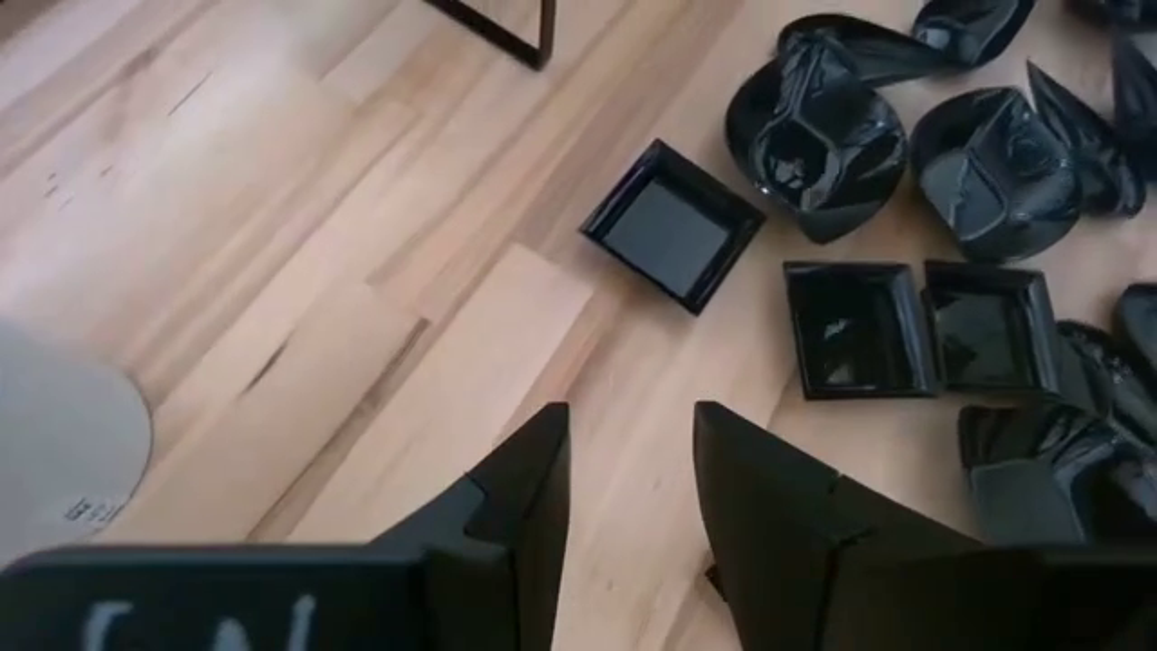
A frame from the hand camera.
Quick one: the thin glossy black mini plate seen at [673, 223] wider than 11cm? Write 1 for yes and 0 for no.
0
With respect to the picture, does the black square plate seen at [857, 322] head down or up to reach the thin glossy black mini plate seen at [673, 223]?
up
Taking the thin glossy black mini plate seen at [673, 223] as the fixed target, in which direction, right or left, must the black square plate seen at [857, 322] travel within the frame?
left
